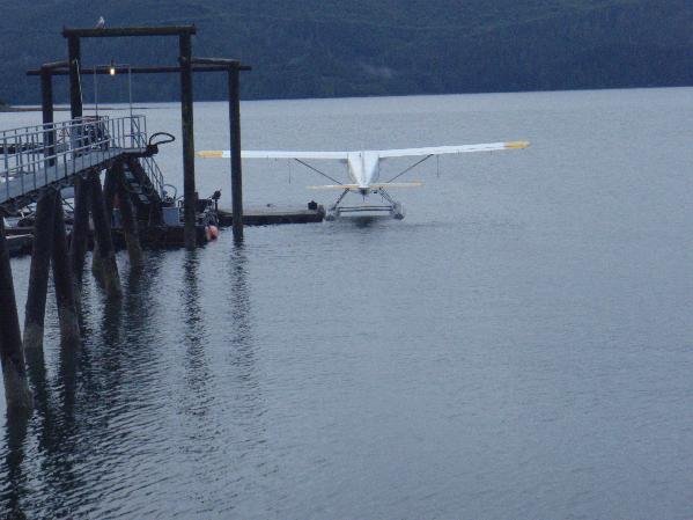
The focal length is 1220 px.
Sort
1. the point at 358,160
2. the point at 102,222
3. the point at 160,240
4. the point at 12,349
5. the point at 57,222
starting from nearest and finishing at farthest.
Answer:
the point at 12,349, the point at 57,222, the point at 102,222, the point at 160,240, the point at 358,160

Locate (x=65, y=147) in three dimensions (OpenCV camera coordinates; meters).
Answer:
(-7.79, -3.11, 33.82)

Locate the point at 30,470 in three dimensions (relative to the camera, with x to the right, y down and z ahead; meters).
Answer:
(-6.27, 4.18, 24.24)

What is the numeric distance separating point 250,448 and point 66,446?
12.8 feet

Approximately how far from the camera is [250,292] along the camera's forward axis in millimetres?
43002

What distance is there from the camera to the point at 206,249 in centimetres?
5116

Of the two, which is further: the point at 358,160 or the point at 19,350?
the point at 358,160

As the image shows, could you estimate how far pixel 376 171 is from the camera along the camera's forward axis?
6525cm

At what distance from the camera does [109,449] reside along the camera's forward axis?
83.0 feet

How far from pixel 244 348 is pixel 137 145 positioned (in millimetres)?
15397

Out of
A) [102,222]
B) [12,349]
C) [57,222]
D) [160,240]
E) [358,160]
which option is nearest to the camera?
[12,349]

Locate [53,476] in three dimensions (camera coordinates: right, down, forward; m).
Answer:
(-5.74, 4.24, 23.92)

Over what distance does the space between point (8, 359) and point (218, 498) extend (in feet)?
21.2

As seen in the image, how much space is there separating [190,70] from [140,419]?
23.2 m

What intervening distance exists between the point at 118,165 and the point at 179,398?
18038 mm

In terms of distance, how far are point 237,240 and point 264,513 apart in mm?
31750

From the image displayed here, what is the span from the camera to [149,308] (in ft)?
131

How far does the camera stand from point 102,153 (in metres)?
41.3

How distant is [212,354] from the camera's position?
110 ft

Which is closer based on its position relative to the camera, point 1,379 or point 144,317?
point 1,379

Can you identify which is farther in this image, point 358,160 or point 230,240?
point 358,160

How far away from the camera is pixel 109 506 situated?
22299 mm

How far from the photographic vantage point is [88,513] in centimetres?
2200
